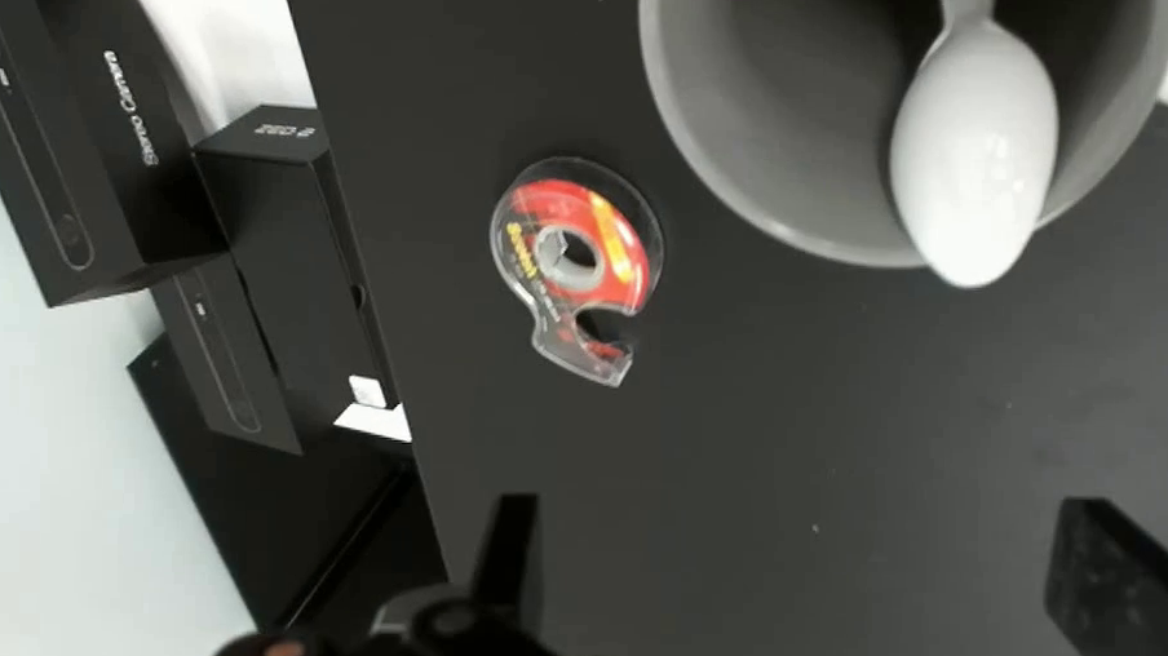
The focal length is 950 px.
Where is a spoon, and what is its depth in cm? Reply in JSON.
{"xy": [972, 143], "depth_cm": 16.2}
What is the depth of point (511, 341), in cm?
42.5
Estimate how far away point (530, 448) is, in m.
0.469
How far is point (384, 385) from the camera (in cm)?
71.5
